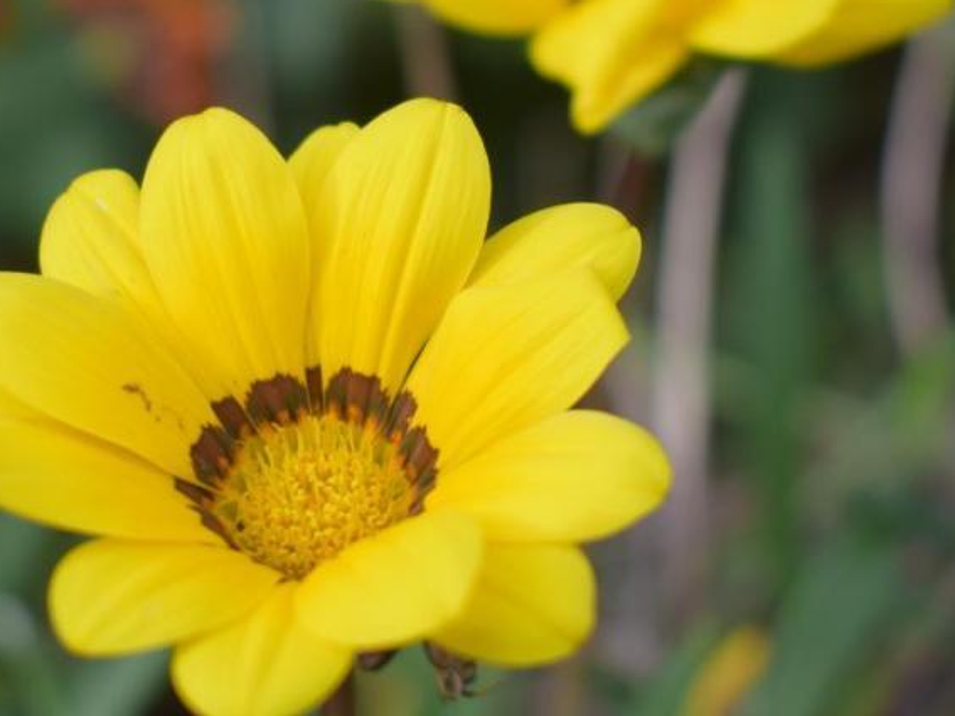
**From this vantage point, how far off is the orange-brown ring on flower at pixel (307, 405)?**
Approximately 28 cm

**depth of the yellow flower at pixel (302, 410)**
Approximately 28 cm

**what depth is the surface at (309, 253) at**
Approximately 27 cm

**how far away is the surface at (369, 390) from the camera in this shot**
Approximately 28 cm

**how far away is the surface at (332, 368) from the camera in this shot**
Approximately 28 cm

**In this picture, how far from the camera is the surface at (266, 661)?**
Approximately 24 cm

